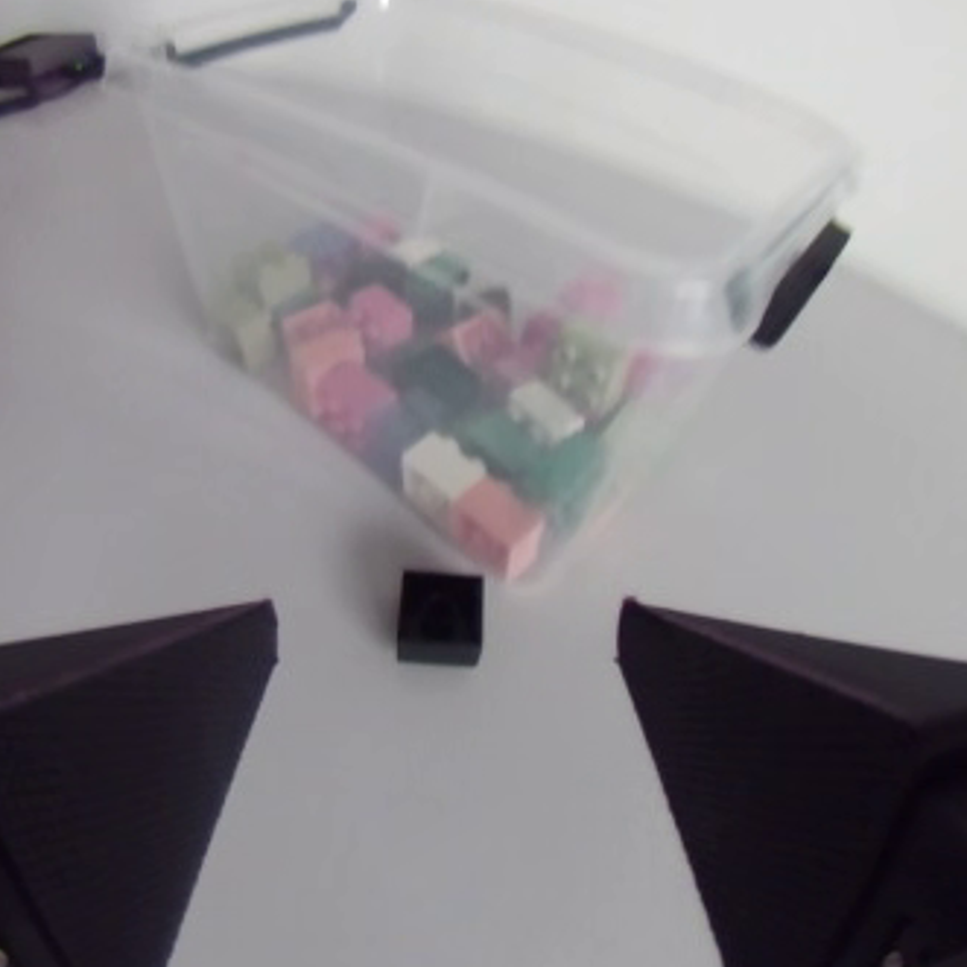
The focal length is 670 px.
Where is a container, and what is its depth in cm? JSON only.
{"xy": [498, 205], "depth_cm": 14.2}
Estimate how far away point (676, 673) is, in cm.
8.8
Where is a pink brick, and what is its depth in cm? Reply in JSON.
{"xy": [498, 524], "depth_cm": 26.3}
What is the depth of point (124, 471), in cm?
30.3
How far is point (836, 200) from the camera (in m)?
0.194
